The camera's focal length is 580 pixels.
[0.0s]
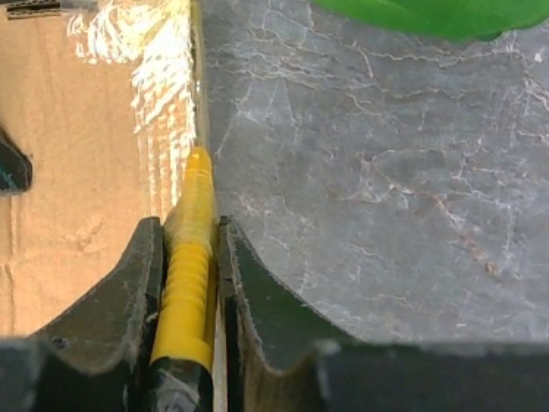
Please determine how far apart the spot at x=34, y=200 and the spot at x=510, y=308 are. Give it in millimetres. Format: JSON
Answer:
{"result_mm": 214}
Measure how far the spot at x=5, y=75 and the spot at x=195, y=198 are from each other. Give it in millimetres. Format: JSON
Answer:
{"result_mm": 89}
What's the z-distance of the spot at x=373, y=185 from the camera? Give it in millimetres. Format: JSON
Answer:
{"result_mm": 258}
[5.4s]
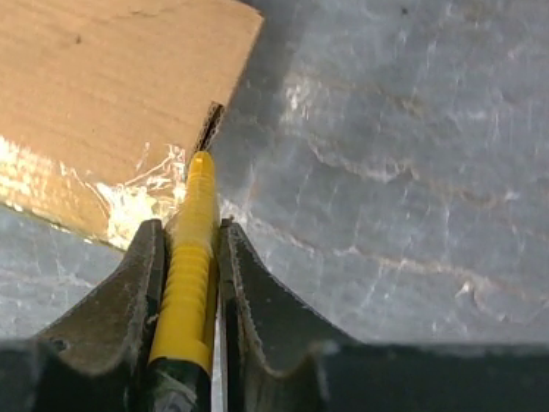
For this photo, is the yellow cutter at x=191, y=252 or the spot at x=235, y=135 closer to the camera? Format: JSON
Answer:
{"result": "yellow cutter at x=191, y=252"}
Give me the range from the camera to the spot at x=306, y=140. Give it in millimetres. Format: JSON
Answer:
{"result_mm": 240}
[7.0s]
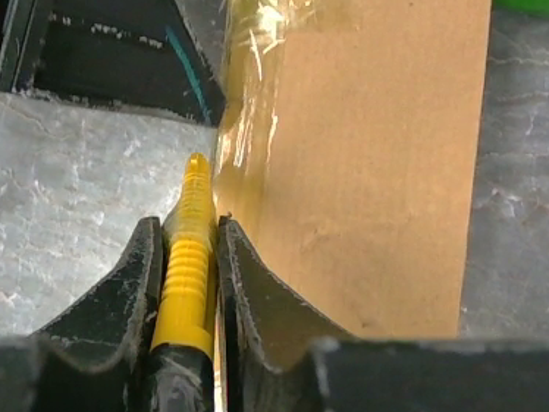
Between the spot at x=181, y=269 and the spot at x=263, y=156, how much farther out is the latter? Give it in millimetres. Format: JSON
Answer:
{"result_mm": 105}
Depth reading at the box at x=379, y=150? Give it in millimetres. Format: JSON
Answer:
{"result_mm": 210}
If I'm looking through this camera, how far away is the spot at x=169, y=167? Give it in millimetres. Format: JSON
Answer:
{"result_mm": 275}
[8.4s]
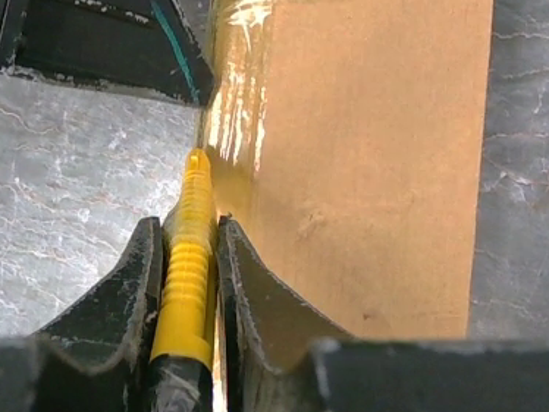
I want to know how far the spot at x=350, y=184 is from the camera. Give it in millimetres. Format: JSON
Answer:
{"result_mm": 194}
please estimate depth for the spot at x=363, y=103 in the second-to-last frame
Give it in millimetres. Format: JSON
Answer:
{"result_mm": 211}
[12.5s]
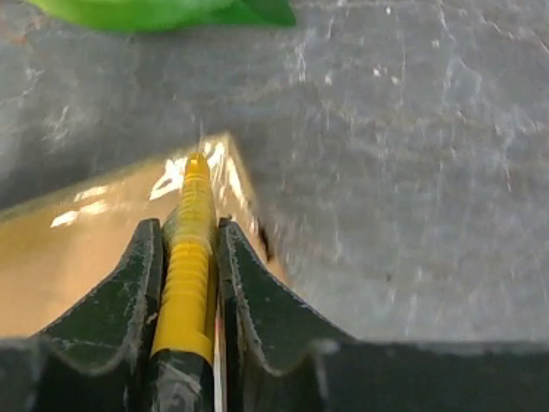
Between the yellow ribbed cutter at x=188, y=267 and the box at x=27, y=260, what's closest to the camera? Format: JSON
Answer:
{"result": "yellow ribbed cutter"}
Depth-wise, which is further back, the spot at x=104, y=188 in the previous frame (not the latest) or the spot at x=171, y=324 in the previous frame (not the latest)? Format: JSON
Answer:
{"result": "spot at x=104, y=188 in the previous frame (not the latest)"}
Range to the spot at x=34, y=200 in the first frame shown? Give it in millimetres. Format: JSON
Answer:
{"result_mm": 194}
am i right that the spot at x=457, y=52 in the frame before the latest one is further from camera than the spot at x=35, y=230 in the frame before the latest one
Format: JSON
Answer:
{"result": false}
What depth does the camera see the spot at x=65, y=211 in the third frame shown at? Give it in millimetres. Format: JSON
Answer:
{"result_mm": 284}
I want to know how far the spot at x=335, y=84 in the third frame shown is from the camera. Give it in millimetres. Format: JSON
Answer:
{"result_mm": 213}
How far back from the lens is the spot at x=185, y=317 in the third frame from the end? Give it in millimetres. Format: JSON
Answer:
{"result_mm": 97}
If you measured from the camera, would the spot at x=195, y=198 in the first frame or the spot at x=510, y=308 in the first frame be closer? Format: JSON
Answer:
{"result": "spot at x=195, y=198 in the first frame"}
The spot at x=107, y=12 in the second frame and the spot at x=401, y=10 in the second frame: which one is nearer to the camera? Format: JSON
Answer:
{"result": "spot at x=107, y=12 in the second frame"}
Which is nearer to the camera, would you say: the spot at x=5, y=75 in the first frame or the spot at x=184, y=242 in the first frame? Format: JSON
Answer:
{"result": "spot at x=184, y=242 in the first frame"}
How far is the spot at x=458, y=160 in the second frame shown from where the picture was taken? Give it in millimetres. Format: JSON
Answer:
{"result_mm": 246}
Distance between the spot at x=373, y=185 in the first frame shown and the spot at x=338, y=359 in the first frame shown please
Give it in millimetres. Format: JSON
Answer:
{"result_mm": 224}
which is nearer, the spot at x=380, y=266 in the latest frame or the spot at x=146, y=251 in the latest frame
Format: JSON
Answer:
{"result": "spot at x=146, y=251 in the latest frame"}
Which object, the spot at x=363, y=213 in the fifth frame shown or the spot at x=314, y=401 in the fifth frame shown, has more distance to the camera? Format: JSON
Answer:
{"result": "spot at x=363, y=213 in the fifth frame shown"}
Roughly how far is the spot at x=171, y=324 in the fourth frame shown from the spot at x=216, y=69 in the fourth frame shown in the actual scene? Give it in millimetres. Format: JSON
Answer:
{"result_mm": 130}
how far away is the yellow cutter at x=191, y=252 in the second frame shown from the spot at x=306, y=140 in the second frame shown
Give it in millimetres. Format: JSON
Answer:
{"result_mm": 130}
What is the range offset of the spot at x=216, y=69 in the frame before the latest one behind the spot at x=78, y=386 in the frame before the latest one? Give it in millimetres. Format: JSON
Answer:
{"result_mm": 161}
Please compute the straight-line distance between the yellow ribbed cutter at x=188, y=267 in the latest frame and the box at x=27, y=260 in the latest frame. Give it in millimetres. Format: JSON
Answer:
{"result_mm": 169}
